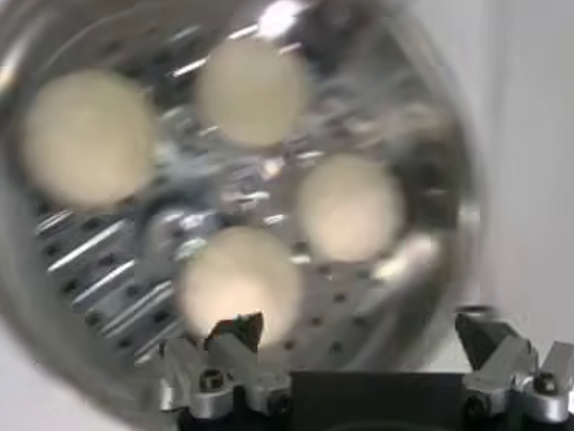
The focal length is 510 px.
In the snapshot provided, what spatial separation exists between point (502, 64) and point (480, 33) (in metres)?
0.04

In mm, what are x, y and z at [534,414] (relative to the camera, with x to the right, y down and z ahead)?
(72, 58, 140)

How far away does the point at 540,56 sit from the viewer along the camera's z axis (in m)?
0.57

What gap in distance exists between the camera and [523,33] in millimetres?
581

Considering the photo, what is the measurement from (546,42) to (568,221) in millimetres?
220

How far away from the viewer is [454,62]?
0.55 meters

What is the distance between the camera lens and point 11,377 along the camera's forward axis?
40.8 cm

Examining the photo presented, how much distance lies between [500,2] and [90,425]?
617 millimetres

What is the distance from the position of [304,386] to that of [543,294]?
0.42 meters

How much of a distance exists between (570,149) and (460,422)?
1.662 ft

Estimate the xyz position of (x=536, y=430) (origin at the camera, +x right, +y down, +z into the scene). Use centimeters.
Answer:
(7.0, 6.0, 13.6)

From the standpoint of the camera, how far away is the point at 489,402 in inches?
5.50

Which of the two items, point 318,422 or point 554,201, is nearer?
point 318,422

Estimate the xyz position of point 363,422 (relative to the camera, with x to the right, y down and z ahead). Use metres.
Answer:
(0.021, 0.057, 0.138)

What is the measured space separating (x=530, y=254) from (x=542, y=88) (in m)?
0.20

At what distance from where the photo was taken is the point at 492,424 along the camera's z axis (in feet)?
0.46

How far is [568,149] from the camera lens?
0.55 meters

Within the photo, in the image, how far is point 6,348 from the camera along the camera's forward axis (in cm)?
41.0

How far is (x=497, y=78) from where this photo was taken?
1.869 feet
